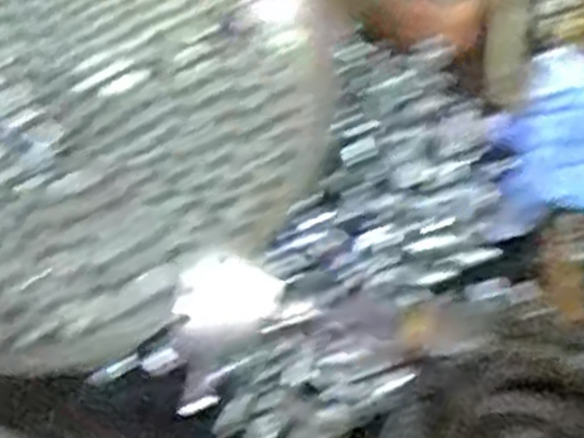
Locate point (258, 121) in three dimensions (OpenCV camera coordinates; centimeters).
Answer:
(-2.2, -6.5, 60.0)

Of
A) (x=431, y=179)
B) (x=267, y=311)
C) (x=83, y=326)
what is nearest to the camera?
(x=267, y=311)

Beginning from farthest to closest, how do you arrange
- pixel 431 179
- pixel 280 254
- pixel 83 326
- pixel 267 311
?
pixel 431 179
pixel 280 254
pixel 83 326
pixel 267 311

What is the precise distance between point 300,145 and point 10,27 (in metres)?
0.252

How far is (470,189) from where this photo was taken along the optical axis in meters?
0.614

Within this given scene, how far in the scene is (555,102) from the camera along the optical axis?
1.899ft

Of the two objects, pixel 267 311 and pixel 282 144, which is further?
pixel 282 144

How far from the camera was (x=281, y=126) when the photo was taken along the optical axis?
59.2 cm

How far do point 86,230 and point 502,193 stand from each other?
0.274 meters

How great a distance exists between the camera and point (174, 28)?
0.650 meters

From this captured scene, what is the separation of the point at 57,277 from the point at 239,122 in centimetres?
16.0

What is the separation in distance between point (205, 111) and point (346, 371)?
21.0 cm

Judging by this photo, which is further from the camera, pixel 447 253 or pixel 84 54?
pixel 84 54

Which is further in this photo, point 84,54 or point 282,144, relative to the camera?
point 84,54

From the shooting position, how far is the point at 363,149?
587 mm

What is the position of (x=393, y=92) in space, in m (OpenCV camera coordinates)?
(0.074, -0.093, 0.659)

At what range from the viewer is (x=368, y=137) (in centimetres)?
59.3

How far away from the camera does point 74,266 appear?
21.05 inches

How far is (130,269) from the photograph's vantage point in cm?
53.3

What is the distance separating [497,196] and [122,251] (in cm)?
25.0

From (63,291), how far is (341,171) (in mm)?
192

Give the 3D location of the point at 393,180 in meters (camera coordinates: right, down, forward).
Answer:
(0.069, -0.026, 0.610)

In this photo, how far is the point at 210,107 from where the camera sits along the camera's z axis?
0.613 metres
